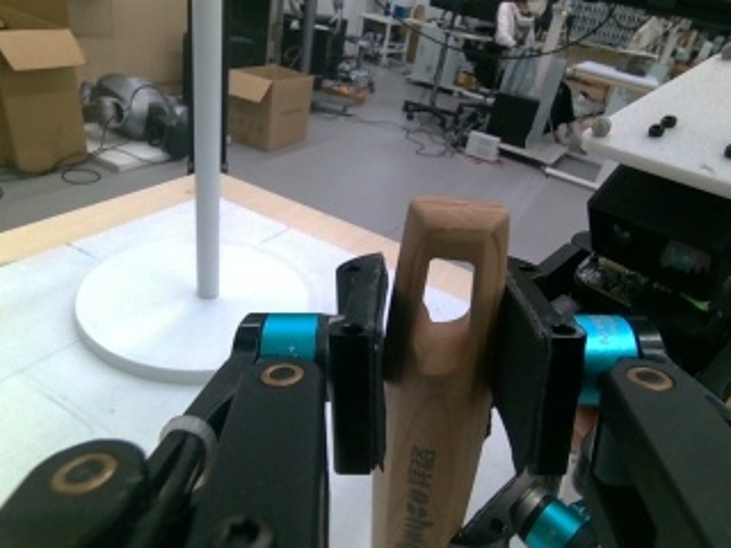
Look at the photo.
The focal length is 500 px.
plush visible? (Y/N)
N
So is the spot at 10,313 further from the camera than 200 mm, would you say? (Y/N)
Y
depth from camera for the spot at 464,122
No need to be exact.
3506 mm
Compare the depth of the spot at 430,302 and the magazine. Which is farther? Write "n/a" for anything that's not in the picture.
n/a
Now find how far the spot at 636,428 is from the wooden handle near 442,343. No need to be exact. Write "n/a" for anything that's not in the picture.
40 mm
